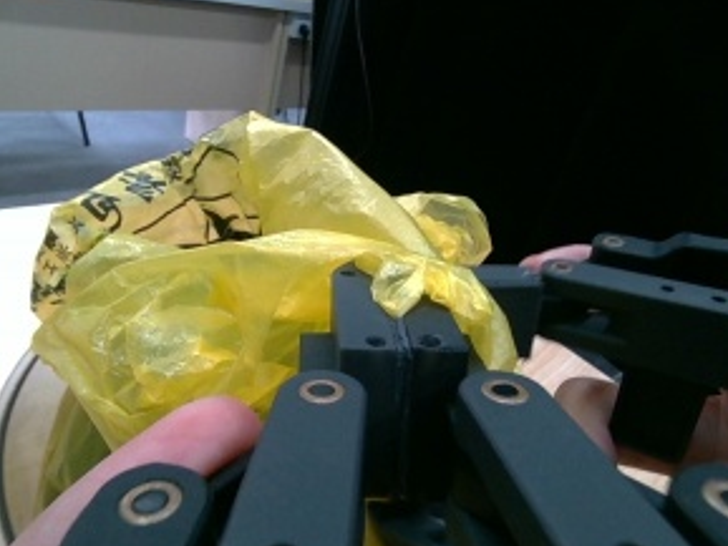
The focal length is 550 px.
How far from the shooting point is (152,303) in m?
0.13

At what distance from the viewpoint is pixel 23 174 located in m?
1.84

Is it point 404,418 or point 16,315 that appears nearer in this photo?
point 404,418

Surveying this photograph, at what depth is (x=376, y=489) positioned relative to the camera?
86 millimetres

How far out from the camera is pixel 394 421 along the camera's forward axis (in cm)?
8.5

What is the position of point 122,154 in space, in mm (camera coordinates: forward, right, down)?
(2173, -991, -485)

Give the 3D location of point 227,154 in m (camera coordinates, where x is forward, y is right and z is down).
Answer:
(0.175, -0.044, -0.039)

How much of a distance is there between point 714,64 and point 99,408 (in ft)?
3.30

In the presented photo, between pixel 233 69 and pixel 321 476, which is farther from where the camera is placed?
pixel 233 69

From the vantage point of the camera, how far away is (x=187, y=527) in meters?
0.05

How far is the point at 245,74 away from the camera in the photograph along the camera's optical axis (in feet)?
6.04

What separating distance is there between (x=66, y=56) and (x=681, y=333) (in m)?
1.73

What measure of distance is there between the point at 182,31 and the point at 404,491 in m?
1.81

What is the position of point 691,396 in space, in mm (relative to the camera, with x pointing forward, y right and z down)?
(156, 90, 34)

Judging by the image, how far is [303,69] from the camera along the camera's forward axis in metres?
1.92

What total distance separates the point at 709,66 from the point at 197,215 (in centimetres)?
94.7

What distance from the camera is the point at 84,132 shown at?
2.18 m

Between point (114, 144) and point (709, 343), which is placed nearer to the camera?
point (709, 343)

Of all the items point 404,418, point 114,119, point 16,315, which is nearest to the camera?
point 404,418

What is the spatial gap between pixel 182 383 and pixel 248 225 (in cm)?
7.1

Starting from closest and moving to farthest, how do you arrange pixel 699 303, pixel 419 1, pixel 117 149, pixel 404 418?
1. pixel 404 418
2. pixel 699 303
3. pixel 419 1
4. pixel 117 149

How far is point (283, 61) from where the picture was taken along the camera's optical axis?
1.85 meters
